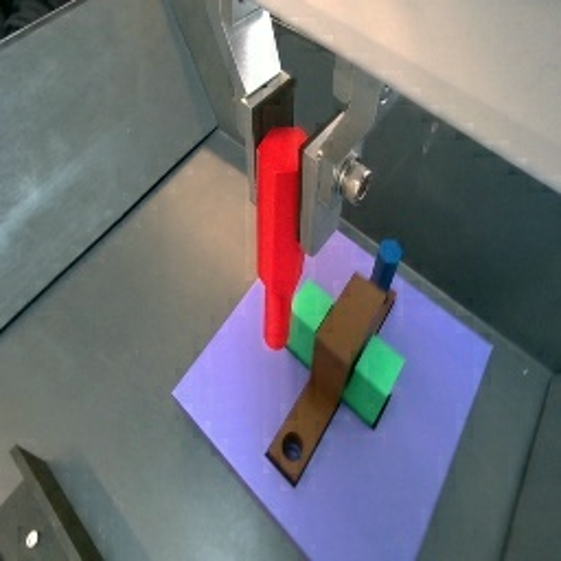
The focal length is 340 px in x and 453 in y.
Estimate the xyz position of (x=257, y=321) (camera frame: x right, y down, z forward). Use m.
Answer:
(-0.018, 0.032, 0.359)

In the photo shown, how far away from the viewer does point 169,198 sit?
0.513 meters

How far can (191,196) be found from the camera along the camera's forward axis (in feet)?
1.689

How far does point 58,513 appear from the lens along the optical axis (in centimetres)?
29.3

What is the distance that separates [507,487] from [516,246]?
0.607 ft

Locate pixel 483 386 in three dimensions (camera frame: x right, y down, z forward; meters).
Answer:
(0.237, 0.091, 0.385)

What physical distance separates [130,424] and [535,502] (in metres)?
0.407

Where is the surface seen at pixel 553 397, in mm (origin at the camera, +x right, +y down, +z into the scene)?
(302, 96, 367)

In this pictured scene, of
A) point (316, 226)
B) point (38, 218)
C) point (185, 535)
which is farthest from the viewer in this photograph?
point (38, 218)

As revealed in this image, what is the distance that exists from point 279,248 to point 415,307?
0.865ft

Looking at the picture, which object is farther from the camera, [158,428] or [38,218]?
[38,218]

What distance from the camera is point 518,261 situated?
36.1cm

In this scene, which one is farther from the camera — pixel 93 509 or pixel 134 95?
pixel 134 95

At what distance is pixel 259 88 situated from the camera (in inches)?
5.13

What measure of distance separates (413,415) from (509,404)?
14.4cm

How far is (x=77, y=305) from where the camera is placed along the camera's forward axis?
0.435 metres

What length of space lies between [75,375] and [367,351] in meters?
0.330

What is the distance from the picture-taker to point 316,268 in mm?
391

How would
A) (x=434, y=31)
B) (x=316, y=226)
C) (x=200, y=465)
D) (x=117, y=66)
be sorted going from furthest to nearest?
1. (x=117, y=66)
2. (x=200, y=465)
3. (x=316, y=226)
4. (x=434, y=31)

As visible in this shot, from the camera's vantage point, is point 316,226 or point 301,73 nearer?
point 316,226

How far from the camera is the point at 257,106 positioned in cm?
12.9

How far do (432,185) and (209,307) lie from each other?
11.36 inches

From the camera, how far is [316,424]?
305 mm
